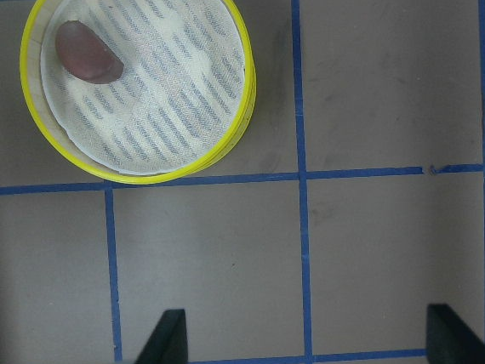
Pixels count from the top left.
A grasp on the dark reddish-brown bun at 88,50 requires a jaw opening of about 4.3 cm.
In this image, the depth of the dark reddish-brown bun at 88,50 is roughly 36.3 cm.
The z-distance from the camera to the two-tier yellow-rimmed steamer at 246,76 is 37.2 cm.
